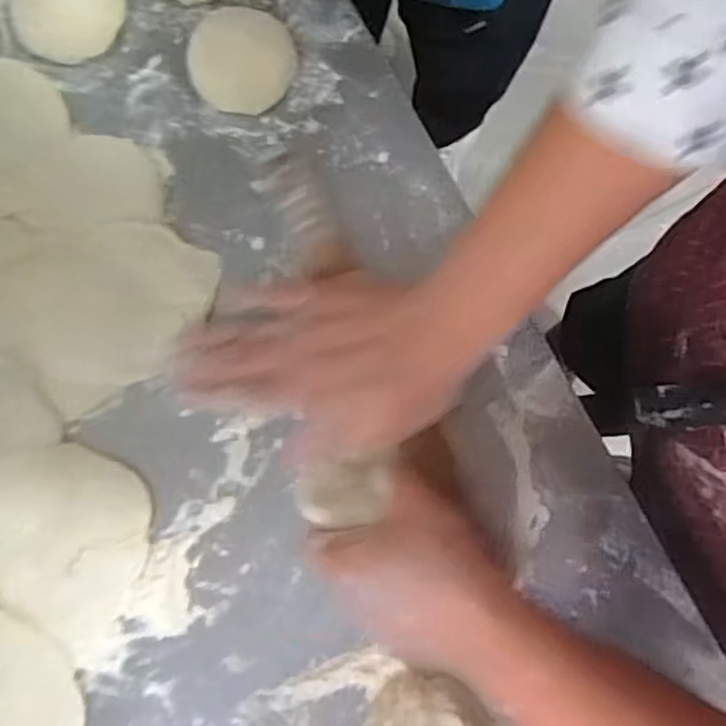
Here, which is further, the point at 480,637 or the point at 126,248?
the point at 126,248

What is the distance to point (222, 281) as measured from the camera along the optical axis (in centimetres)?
43.4

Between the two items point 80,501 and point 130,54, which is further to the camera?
point 130,54

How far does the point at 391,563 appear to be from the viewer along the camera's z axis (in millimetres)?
320

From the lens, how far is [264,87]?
17.21 inches

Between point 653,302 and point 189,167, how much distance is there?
0.35m

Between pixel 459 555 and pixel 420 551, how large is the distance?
0.67 inches

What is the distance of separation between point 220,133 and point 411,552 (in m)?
0.29

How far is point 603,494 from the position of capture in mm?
416

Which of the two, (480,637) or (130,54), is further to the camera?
(130,54)

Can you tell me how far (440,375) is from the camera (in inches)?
14.22

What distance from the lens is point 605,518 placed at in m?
0.41

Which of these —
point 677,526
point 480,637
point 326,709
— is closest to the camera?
point 480,637

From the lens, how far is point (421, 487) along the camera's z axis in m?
0.34

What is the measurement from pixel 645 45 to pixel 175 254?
0.940 feet

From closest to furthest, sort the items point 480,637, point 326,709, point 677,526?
point 480,637, point 326,709, point 677,526

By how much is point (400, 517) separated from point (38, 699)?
0.781 ft

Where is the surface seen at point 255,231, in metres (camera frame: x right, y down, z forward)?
(-0.066, -0.082, 0.444)

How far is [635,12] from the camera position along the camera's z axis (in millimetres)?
269

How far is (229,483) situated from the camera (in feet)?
1.40

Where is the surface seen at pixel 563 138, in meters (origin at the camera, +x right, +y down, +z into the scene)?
(0.090, -0.101, 0.309)

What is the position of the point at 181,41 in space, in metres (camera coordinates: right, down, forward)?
(-0.120, -0.213, 0.469)

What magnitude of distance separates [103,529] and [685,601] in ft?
1.09
